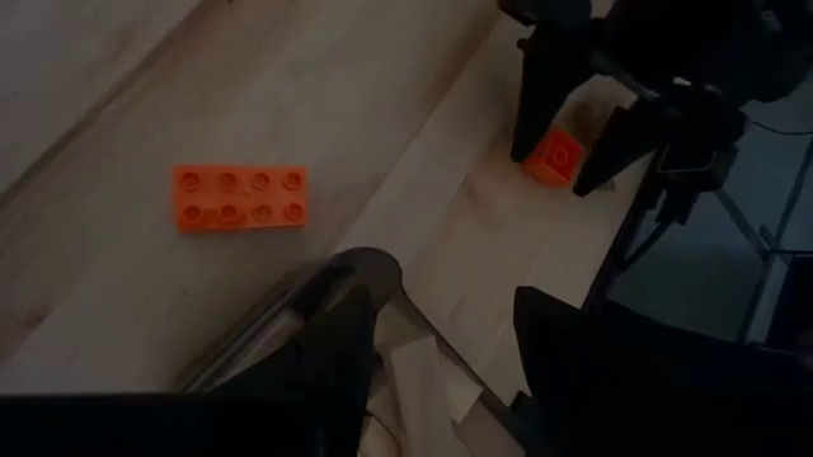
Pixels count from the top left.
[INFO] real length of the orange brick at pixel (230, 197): 6.3 centimeters
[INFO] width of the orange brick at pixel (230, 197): 3.2 centimeters
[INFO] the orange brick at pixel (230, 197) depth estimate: 20.7 centimeters
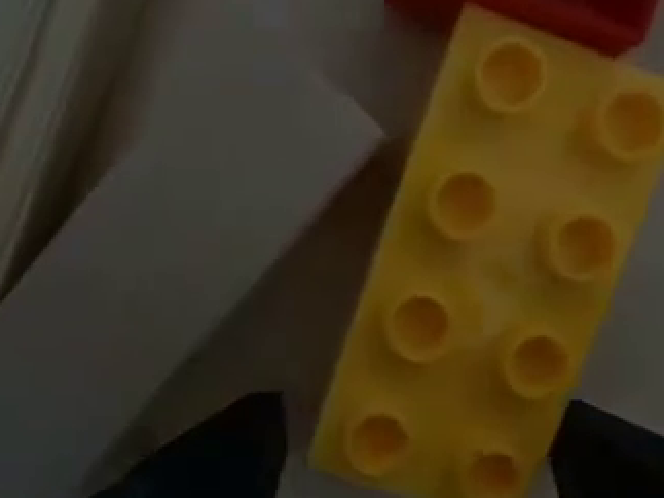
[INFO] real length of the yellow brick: 5.8 centimeters
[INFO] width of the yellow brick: 2.9 centimeters
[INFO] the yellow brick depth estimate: 7.8 centimeters
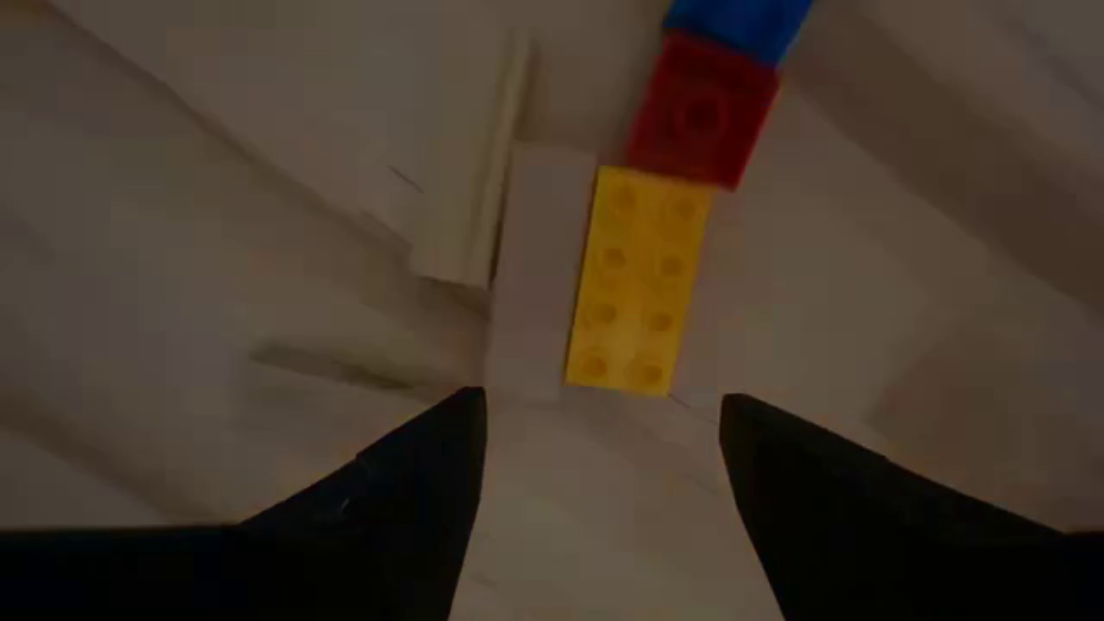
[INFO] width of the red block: 3.1 centimeters
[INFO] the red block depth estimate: 14.4 centimeters
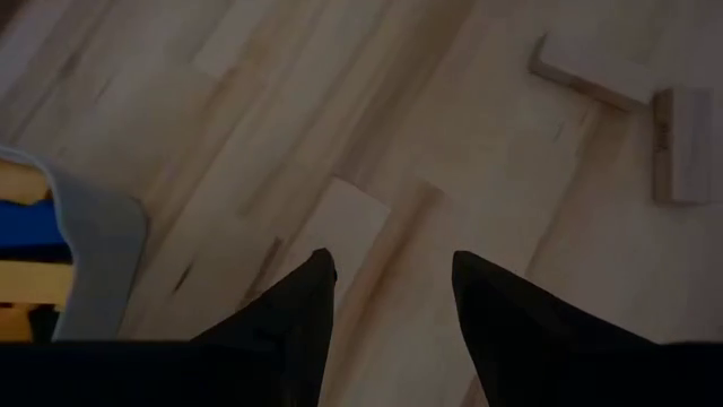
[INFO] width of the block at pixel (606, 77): 3.1 centimeters
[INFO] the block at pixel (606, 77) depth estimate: 23.7 centimeters
